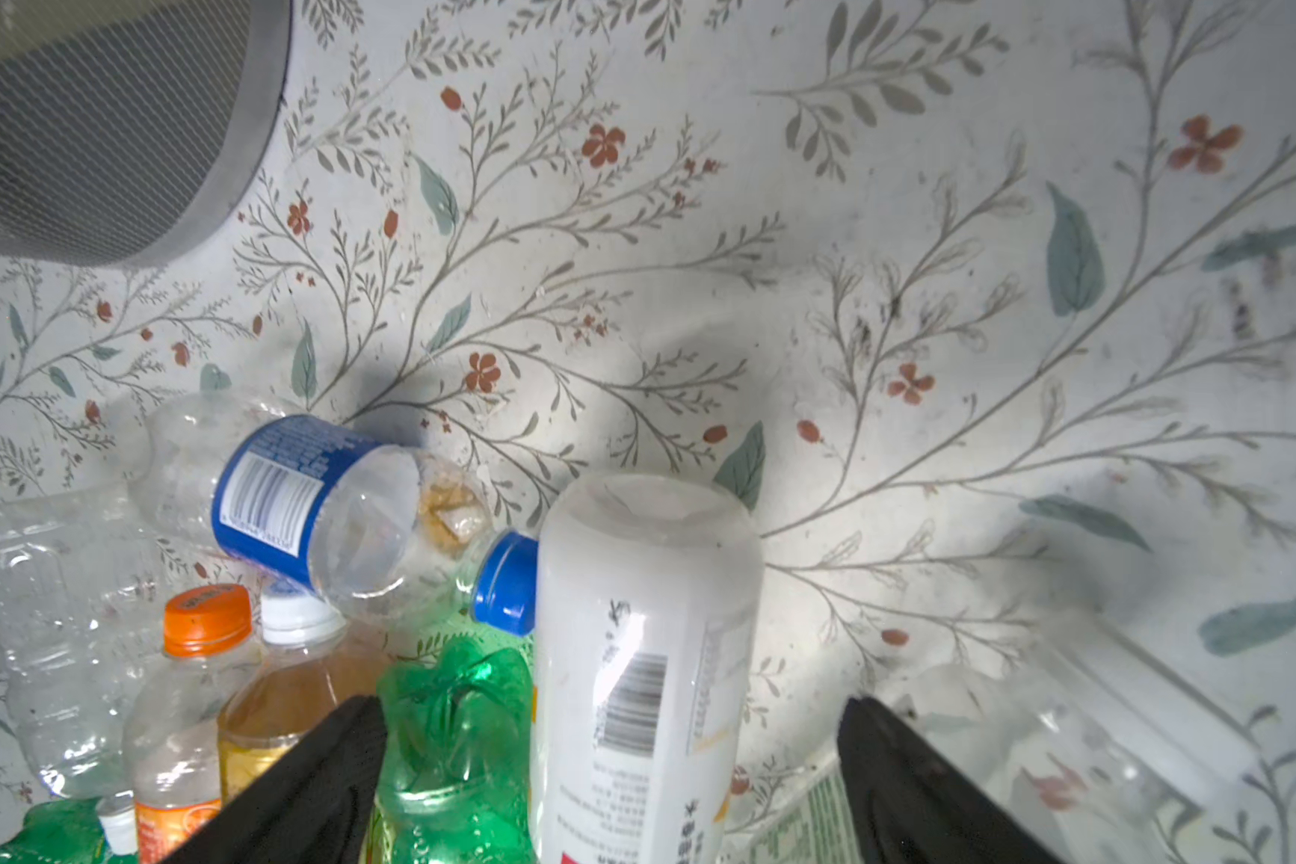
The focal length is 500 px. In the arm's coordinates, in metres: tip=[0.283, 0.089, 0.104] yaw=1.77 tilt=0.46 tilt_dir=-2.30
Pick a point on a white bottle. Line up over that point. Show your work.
White bottle: pixel (643, 667)
Where the gripper would land: (655, 648)
Gap right in the picture ≈ -0.003 m
Gap up in the picture ≈ -0.005 m
Picture right, in the arm's axes = (cos(yaw), sin(yaw)) = (cos(1.77), sin(1.77)) = (-0.198, 0.980)
Picture up, in the arm's axes = (-sin(yaw), cos(yaw)) = (-0.980, -0.198)
Move = gap right × picture right + gap up × picture up = -0.003 × (-0.198, 0.980) + (-0.005) × (-0.980, -0.198) = (0.005, -0.002) m
Target = tip + move = (0.283, 0.089) + (0.005, -0.002) = (0.288, 0.087) m
Length of the move = √(0.005² + (-0.002)²) = 0.005 m
Lined up before the move (within 0.02 m)? 0.005 < 0.02, so yes
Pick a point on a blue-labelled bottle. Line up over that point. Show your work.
Blue-labelled bottle: pixel (309, 506)
Where the gripper would land: (655, 648)
Gap right in the picture ≈ -0.120 m
Gap up in the picture ≈ 0.022 m
Picture right, in the arm's axes = (cos(yaw), sin(yaw)) = (cos(1.77), sin(1.77)) = (-0.198, 0.980)
Picture up, in the arm's axes = (-sin(yaw), cos(yaw)) = (-0.980, -0.198)
Move = gap right × picture right + gap up × picture up = -0.120 × (-0.198, 0.980) + 0.022 × (-0.980, -0.198) = (0.002, -0.122) m
Target = tip + move = (0.283, 0.089) + (0.002, -0.122) = (0.285, -0.033) m
Length of the move = √(0.002² + (-0.122)²) = 0.122 m
Lined up before the move (within 0.02 m)? 0.122 ≥ 0.02, so no
